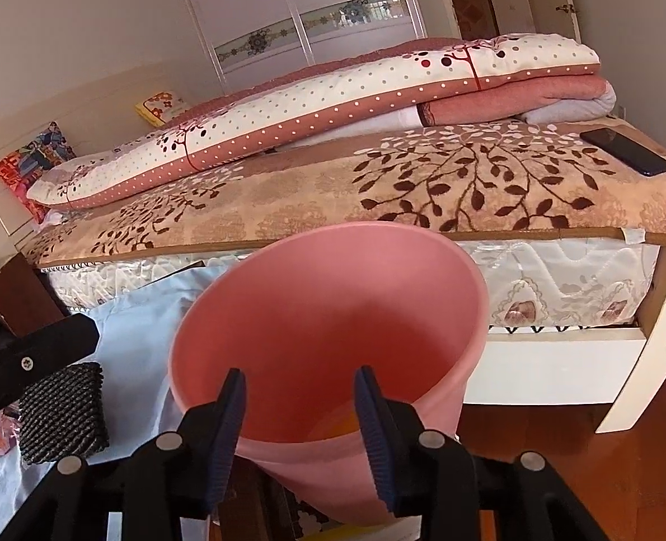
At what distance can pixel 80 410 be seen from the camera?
0.195 metres

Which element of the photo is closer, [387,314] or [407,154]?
[387,314]

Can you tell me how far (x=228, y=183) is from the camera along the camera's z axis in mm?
604

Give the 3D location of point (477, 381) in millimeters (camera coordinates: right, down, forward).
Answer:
(243, 179, 516)

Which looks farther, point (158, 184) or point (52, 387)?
point (158, 184)

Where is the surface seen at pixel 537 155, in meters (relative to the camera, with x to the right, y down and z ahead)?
(0.274, -0.154, 0.382)

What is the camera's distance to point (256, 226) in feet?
1.532

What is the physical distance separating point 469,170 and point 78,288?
38.21 inches

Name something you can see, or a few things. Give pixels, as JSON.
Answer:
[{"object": "dark phone", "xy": [627, 151]}]

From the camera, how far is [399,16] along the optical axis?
6.353ft

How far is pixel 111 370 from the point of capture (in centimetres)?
28.0

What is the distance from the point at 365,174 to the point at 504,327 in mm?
289

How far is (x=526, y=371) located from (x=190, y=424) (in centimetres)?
53.3

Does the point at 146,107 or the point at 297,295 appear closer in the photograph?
the point at 297,295

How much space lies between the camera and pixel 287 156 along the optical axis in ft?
2.037

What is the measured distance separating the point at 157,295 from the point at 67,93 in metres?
1.815

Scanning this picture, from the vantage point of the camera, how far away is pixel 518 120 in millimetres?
519

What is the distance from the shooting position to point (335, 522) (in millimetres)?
294
